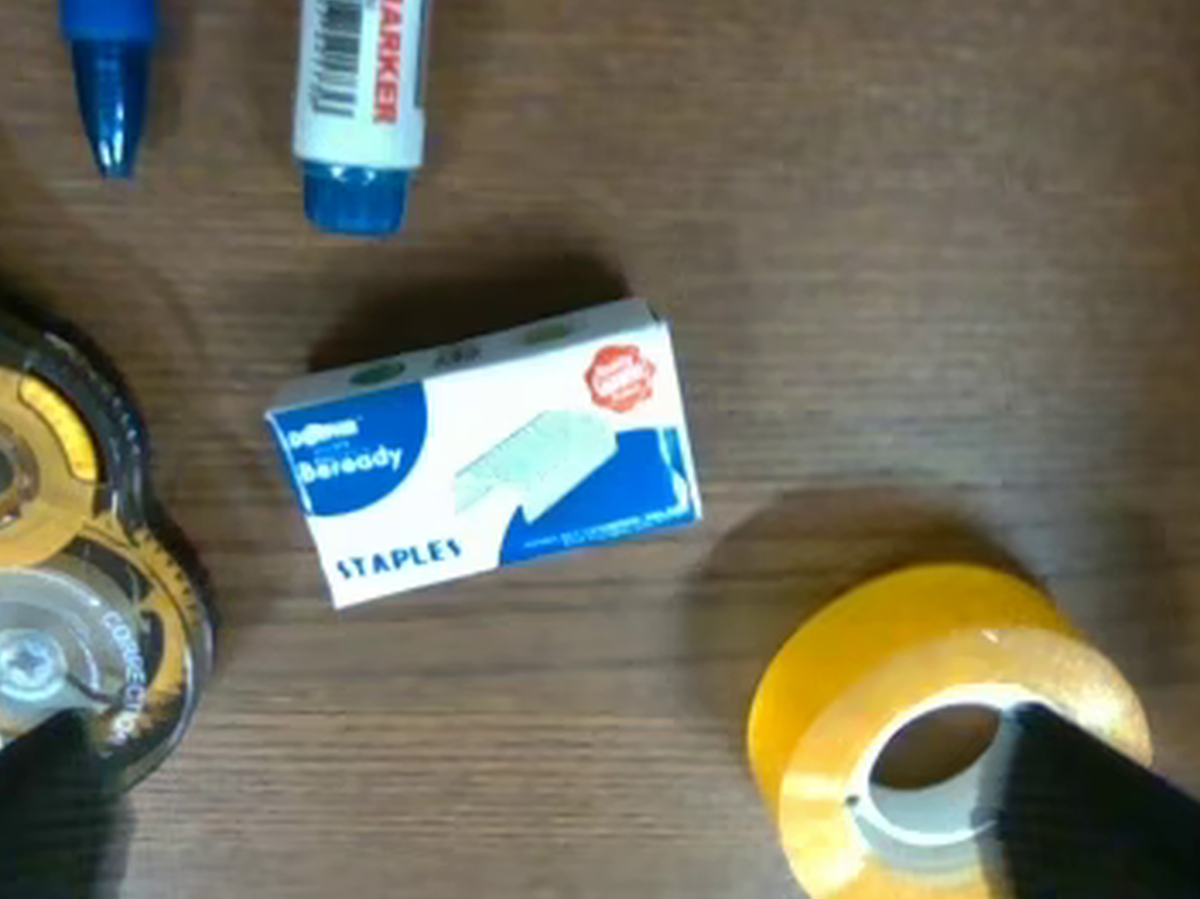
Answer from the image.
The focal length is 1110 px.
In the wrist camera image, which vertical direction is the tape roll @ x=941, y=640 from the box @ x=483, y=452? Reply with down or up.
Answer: down
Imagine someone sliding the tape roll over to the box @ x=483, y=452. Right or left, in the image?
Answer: left
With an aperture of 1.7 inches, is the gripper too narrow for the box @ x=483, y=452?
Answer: No.
